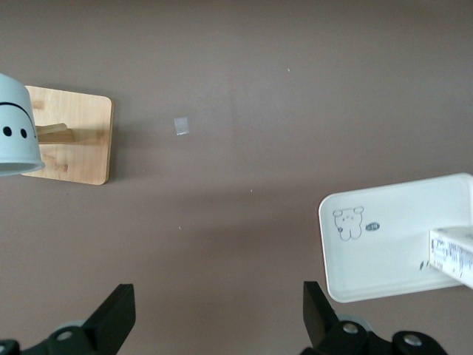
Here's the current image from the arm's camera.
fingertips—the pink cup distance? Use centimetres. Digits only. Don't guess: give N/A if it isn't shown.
N/A
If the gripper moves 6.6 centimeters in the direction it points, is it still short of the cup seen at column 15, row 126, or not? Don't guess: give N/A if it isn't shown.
Yes.
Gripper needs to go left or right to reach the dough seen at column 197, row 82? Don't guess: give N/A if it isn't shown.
N/A
